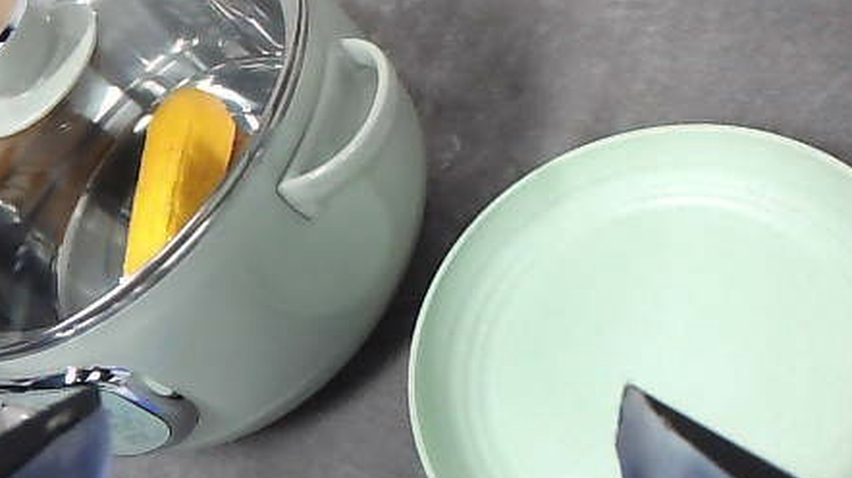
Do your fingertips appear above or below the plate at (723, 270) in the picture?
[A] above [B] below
[B] below
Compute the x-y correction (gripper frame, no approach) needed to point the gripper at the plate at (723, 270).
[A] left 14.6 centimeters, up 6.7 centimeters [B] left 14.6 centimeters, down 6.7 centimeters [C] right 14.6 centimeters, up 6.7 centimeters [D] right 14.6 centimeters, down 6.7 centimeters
[D] right 14.6 centimeters, down 6.7 centimeters
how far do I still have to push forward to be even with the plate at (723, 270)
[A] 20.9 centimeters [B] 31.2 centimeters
[A] 20.9 centimeters
